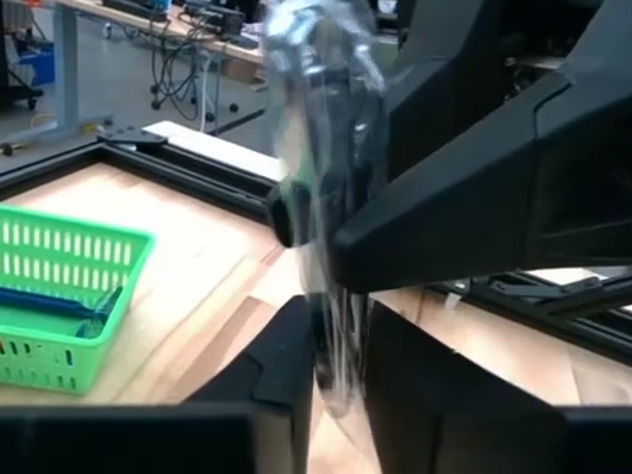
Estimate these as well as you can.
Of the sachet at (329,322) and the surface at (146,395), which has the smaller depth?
The sachet at (329,322).
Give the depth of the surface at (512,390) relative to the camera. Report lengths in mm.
63 mm.
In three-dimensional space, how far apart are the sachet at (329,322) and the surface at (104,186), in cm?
44.9 cm.
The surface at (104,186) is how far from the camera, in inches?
18.4 in.
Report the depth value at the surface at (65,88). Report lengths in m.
2.416 m.
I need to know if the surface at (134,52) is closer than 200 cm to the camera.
No.
